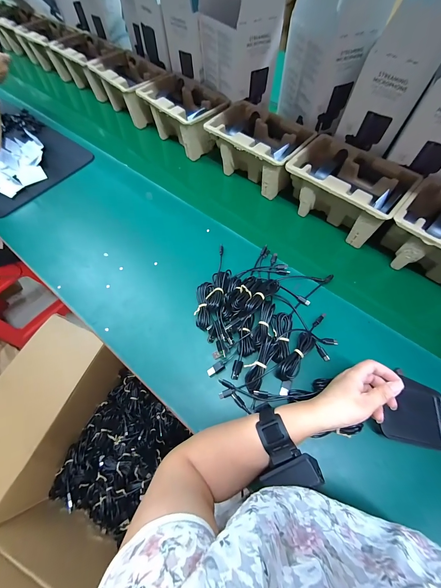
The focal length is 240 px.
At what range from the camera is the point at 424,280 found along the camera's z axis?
482 millimetres

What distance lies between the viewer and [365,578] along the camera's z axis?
184mm

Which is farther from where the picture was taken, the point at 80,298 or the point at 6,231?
the point at 6,231

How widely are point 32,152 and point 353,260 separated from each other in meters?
0.876

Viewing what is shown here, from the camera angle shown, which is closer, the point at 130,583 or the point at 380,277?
the point at 130,583

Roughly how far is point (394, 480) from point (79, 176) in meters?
0.896

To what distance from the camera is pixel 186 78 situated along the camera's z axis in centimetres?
66.4

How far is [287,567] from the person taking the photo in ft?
0.584

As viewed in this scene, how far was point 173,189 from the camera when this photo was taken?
808 mm

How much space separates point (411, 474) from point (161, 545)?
36.2 centimetres

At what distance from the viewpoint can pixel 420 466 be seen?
0.352m

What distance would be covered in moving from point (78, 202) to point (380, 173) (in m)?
0.690

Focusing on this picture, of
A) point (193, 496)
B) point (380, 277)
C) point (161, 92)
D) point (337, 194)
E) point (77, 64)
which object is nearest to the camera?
point (193, 496)

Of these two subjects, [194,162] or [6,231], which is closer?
[6,231]

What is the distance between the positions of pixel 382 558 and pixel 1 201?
2.960ft

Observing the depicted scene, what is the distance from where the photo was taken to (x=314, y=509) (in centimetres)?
23.2

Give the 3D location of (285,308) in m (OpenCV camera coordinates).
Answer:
(0.122, 0.027, 0.451)

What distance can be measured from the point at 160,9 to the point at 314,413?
3.076 feet

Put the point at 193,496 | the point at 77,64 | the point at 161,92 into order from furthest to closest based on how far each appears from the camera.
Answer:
the point at 77,64, the point at 161,92, the point at 193,496

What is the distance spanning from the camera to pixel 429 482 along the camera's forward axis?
0.343 metres

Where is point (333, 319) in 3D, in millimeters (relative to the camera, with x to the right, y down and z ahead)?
(201, 45, 429)

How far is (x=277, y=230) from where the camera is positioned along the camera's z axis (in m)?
0.646

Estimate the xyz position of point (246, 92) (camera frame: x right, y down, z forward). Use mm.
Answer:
(66, -504, 595)
